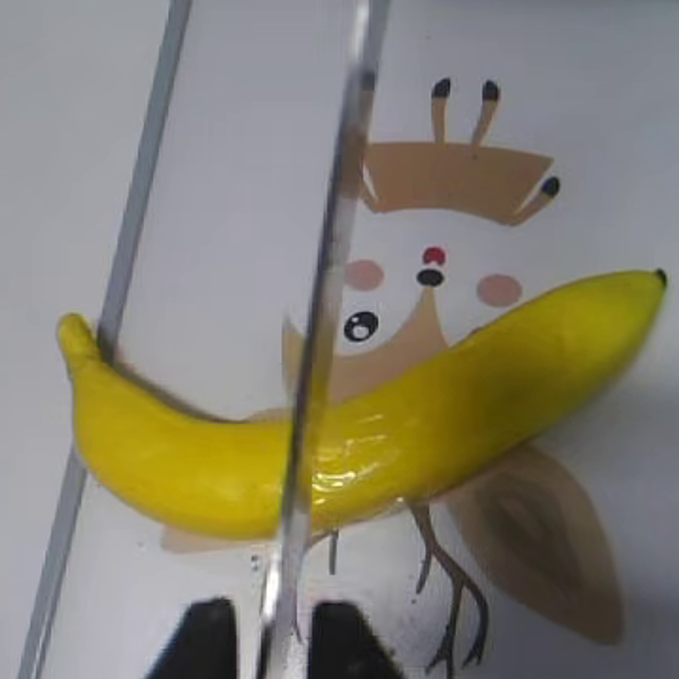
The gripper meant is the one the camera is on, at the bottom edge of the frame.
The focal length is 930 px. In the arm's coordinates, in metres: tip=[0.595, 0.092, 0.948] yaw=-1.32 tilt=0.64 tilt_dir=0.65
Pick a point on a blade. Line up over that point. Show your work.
Blade: at (337, 190)
Going straight down, the gripper lands at: (419, 660)
Gap right in the image ≈ -0.021 m
Gap up in the image ≈ 0.151 m
Image right, in the arm's axes = (cos(yaw), sin(yaw)) = (cos(-1.32), sin(-1.32)) = (0.248, -0.969)
Image up, in the arm's axes = (-sin(yaw), cos(yaw)) = (0.969, 0.248)
Move = gap right × image right + gap up × image up = -0.021 × (0.248, -0.969) + 0.151 × (0.969, 0.248) = (0.141, 0.058) m
Goal = tip + move = (0.595, 0.092) + (0.141, 0.058) = (0.736, 0.150) m
Length of the move = √(0.141² + 0.058²) = 0.152 m
Lined up to begin with (within 0.02 m)? 0.152 ≥ 0.02, so no
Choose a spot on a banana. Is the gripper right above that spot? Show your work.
Banana: at (441, 407)
Going straight down, the gripper lands at: (419, 660)
Gap right in the image ≈ 0.012 m
Gap up in the image ≈ 0.067 m
Image right, in the arm's axes = (cos(yaw), sin(yaw)) = (cos(-1.32), sin(-1.32)) = (0.248, -0.969)
Image up, in the arm's axes = (-sin(yaw), cos(yaw)) = (0.969, 0.248)
Move = gap right × image right + gap up × image up = 0.012 × (0.248, -0.969) + 0.067 × (0.969, 0.248) = (0.068, 0.005) m
Goal = tip + move = (0.595, 0.092) + (0.068, 0.005) = (0.663, 0.097) m
Length of the move = √(0.068² + 0.005²) = 0.068 m
Lined up (within 0.02 m)? 0.068 ≥ 0.02, so no
